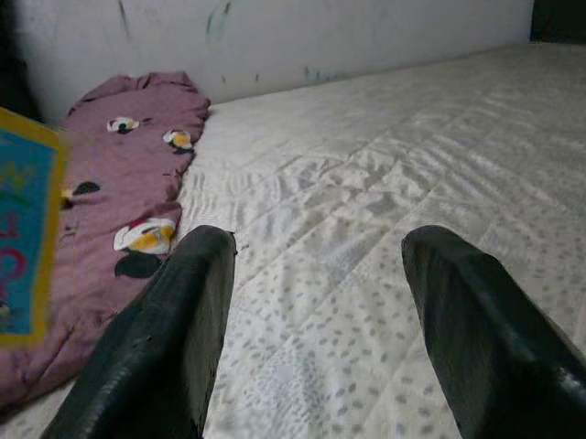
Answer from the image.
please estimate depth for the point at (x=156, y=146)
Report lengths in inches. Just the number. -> 34.5
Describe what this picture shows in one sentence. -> Two dark gripper fingers are spread open over a pale, patterned bed-like surface against a marked wall, with a mauve cloth printed with cartoon figures and a blurry blue item with colourful lettering on the left.
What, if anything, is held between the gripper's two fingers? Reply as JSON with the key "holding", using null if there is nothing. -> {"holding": null}
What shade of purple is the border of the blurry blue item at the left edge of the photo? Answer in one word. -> Yellow
